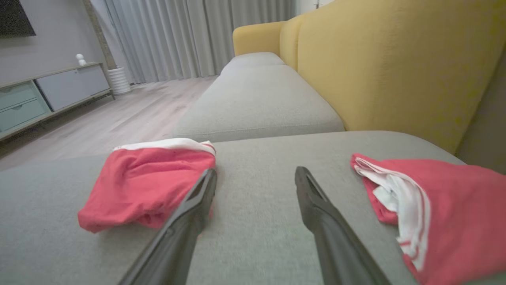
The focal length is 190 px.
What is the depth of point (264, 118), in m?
0.596
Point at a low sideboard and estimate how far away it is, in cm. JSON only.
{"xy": [48, 95], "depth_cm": 178.3}
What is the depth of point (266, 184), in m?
0.284
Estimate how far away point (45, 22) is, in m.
2.033
